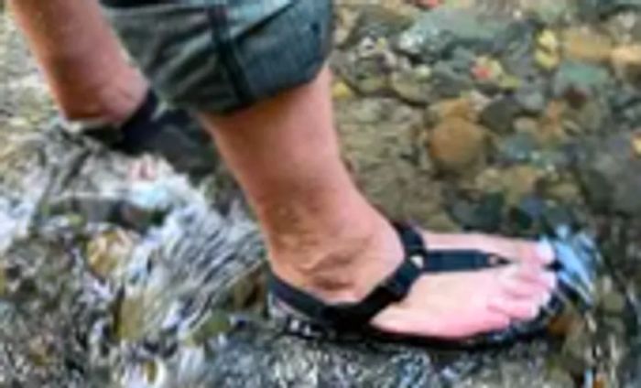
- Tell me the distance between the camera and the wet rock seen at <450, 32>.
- ~2.38 meters
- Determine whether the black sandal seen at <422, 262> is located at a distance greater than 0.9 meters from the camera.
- yes
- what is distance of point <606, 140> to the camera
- ~2.20 meters
